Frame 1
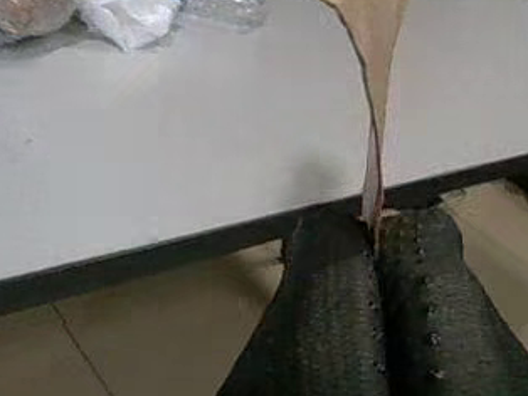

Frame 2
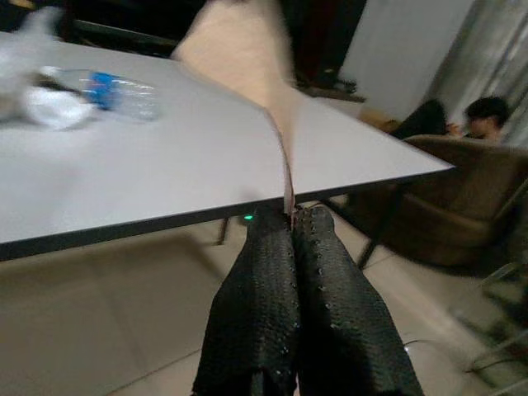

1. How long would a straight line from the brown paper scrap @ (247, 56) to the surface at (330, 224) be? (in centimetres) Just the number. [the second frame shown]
5.5
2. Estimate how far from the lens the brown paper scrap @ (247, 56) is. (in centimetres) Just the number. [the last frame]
10.0
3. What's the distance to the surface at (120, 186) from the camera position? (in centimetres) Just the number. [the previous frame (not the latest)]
29.2
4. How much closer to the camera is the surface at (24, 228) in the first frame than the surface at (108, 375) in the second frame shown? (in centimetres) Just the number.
58.1
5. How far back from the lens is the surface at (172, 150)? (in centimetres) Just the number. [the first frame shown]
32.6
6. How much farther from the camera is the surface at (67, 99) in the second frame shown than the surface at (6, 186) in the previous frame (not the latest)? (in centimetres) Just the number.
12.0
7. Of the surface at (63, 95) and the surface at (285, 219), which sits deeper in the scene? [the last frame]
surface at (63, 95)
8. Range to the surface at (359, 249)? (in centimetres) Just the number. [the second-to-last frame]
7.9
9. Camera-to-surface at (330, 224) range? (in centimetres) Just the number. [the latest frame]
8.4
